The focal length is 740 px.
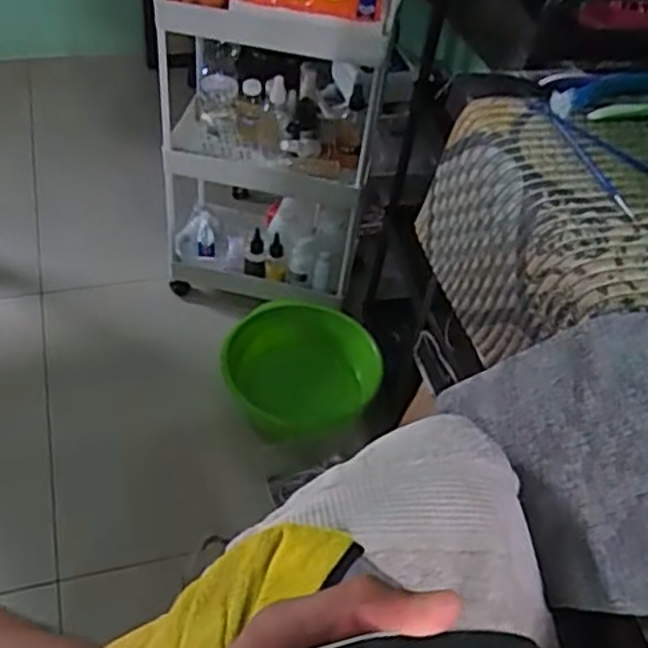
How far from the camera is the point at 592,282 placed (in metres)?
0.55

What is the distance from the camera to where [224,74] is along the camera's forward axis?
135.1 cm

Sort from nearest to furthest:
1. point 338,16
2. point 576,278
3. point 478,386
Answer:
point 576,278, point 478,386, point 338,16

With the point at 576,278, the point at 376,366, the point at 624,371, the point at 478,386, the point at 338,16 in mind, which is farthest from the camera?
the point at 376,366

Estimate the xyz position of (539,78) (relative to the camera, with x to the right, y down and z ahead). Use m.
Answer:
(0.203, -0.232, 0.703)

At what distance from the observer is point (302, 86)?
53.05 inches

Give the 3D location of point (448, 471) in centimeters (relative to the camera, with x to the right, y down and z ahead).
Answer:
(9.0, 10.7, 54.7)

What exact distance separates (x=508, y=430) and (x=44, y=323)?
1189mm

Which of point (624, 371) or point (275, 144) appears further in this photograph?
point (275, 144)

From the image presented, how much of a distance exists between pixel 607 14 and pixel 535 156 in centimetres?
24.1

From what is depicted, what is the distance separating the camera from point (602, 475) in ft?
1.74

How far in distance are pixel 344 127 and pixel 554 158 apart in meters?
0.77

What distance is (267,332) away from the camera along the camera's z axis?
137.6cm

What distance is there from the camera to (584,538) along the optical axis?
0.56m

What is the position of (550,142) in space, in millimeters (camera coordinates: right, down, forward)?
(196, -159, 650)

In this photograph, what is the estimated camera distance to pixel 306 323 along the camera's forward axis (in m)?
1.38

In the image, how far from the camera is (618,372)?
1.658 ft

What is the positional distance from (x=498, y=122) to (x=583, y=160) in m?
0.08

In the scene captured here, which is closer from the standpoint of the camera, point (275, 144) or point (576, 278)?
point (576, 278)

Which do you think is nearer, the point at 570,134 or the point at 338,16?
the point at 570,134

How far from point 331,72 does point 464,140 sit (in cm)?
92.1

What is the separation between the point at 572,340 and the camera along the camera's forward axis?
0.54 m

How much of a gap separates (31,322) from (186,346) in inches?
13.04
